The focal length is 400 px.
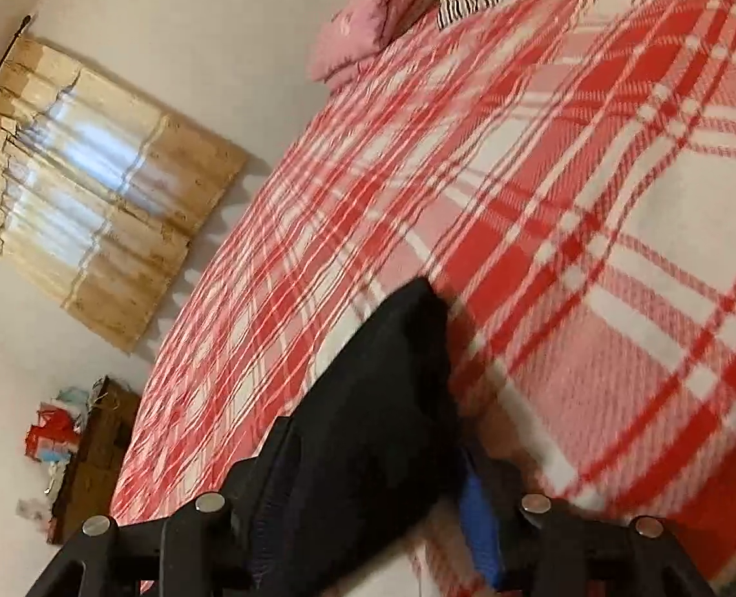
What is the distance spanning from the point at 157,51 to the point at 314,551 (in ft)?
8.184

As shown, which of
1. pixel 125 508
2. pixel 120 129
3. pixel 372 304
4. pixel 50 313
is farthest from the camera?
pixel 50 313

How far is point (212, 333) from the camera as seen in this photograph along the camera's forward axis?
0.733 meters

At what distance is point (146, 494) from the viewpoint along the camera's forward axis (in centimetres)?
61.1

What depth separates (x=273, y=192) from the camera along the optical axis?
1.081m

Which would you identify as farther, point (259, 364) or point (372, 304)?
point (259, 364)

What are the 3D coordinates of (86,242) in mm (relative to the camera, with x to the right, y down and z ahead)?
(-1718, -368, 1970)

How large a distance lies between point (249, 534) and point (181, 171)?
2328mm

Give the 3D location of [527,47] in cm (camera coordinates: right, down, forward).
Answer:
(14.1, -22.7, 28.1)

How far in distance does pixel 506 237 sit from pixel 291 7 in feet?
7.833

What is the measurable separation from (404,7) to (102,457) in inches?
100.53

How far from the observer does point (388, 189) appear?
39.3 centimetres

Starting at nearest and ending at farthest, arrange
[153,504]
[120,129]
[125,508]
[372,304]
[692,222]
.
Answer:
[692,222]
[372,304]
[153,504]
[125,508]
[120,129]

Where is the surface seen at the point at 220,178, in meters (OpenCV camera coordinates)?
(-0.835, -0.692, 2.079)

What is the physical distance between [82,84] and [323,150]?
1979mm

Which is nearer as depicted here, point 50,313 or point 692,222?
point 692,222

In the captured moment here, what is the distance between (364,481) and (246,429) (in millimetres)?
277

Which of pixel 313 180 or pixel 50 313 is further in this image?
pixel 50 313

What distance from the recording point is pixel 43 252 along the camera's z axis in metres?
1.892

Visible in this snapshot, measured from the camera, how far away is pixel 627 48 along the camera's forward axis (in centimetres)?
14.6

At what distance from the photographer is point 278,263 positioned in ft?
1.946

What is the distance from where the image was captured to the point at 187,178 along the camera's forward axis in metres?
2.025

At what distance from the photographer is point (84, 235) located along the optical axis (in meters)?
1.949
